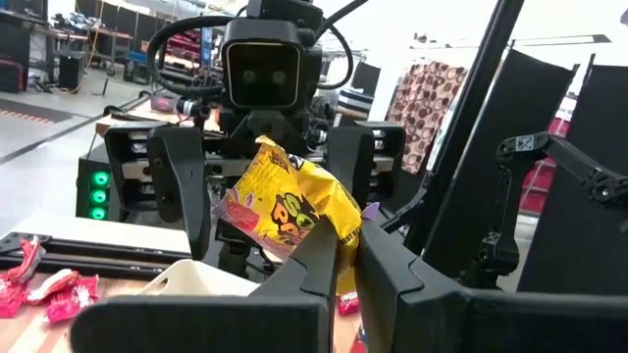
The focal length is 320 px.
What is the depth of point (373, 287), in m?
0.074
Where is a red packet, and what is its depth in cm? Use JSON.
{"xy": [77, 295], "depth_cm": 47.5}
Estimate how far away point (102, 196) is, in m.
1.889
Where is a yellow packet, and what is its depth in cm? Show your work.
Pixel: (287, 191)
Edge pixels: (280, 257), (330, 174)
Size in pixels = sqrt((330 - 280)^2 + (257 - 174)^2) = 97 px
True size ≈ 3.4 cm
Distance from the camera = focal length * true size / size in pixels = 320 * 3.4 / 97 = 11.2 cm
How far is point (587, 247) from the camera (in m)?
1.632
